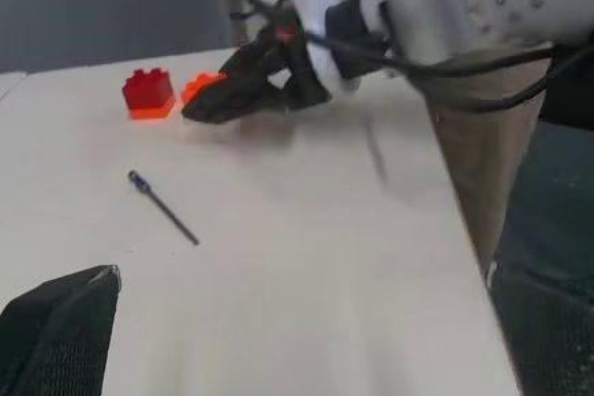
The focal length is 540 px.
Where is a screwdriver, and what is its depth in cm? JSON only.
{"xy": [142, 186], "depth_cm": 33.7}
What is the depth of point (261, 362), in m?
0.228
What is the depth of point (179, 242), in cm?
29.6
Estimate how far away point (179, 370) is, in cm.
23.0
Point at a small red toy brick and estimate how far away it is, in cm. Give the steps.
Position in the image: (148, 93)
Endpoints: (125, 96), (172, 92)
Span in pixels = √((172 − 125)² + (96 − 92)²) = 47 px
Physical span ≈ 3.7 cm
Distance = focal length × physical span / span in pixels = 540 × 3.7 / 47 = 42.5 cm
